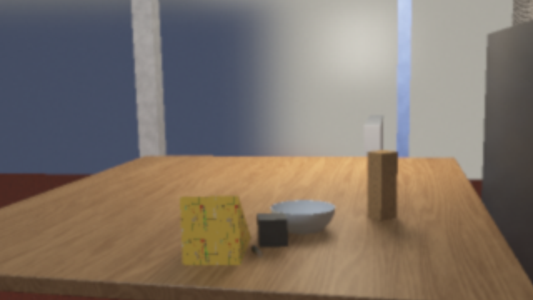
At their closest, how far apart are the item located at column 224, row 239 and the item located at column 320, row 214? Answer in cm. around 6.4 cm
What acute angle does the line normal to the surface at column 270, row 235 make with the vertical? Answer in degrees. around 90 deg
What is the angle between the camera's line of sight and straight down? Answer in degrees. around 83 deg
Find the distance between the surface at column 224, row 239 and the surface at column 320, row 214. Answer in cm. around 24.8 cm
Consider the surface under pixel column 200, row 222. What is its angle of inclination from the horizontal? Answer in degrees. around 90 deg
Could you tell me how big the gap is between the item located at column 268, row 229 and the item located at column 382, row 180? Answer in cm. around 24.5 cm
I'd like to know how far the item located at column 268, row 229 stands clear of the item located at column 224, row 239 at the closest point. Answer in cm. around 1.4 cm
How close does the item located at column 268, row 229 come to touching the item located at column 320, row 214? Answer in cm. around 2.1 cm
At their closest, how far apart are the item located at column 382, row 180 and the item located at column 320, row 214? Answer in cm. around 10.5 cm
